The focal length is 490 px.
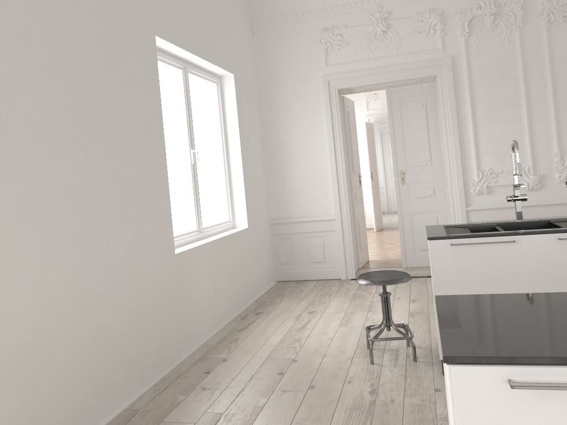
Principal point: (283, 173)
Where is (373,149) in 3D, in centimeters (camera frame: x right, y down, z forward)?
(202, -53, 1100)

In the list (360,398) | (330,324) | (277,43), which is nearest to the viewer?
(360,398)

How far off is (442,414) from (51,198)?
2.42m

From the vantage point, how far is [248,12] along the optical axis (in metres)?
6.41

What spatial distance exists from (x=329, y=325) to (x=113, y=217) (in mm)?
2207

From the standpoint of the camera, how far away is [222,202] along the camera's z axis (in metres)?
5.59

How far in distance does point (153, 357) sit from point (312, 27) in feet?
14.6

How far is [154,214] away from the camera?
12.1 feet

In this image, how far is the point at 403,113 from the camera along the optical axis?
6.56 m

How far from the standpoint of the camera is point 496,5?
5.71 meters

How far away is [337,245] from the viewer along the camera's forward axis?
623 cm

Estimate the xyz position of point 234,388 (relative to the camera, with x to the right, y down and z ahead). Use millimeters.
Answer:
(-322, 1416, 3216)

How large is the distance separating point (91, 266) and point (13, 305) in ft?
1.98

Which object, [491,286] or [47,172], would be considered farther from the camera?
[491,286]

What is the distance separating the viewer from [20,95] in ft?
8.28

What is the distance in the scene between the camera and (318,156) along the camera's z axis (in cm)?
629

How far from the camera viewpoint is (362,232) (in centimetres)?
705

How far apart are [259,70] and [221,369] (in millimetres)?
4043

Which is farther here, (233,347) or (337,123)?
(337,123)

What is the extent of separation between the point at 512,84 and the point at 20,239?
5.29 m

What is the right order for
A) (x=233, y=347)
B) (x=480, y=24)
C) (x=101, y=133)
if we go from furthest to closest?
(x=480, y=24) → (x=233, y=347) → (x=101, y=133)

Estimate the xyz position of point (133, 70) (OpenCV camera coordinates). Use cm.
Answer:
(-110, -76, 358)

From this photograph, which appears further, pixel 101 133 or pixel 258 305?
pixel 258 305
